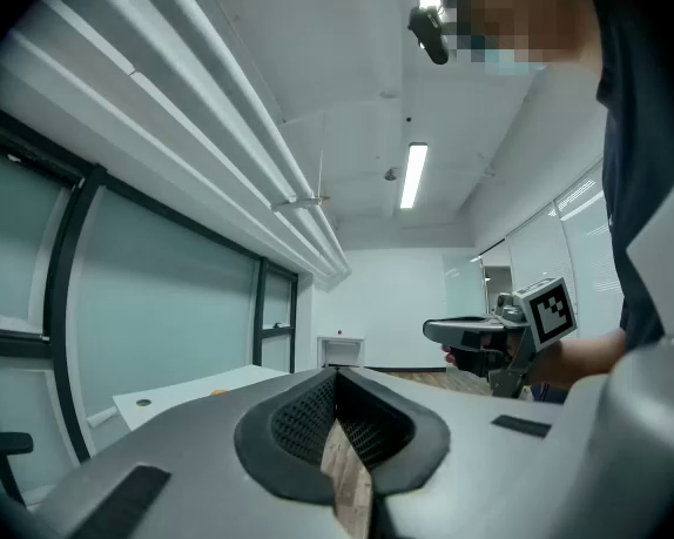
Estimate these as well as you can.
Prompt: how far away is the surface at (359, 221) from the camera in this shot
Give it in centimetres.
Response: Approximately 401.8 cm.

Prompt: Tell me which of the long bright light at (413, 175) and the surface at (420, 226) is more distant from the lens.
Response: The surface at (420, 226).

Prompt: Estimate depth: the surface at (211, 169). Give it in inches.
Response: Approximately 37.0 in.

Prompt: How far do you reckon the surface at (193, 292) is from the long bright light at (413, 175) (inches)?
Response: Approximately 105.9 in.

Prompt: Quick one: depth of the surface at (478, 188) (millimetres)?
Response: Approximately 2971 mm.

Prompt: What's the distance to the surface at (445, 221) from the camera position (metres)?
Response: Approximately 3.633 m.

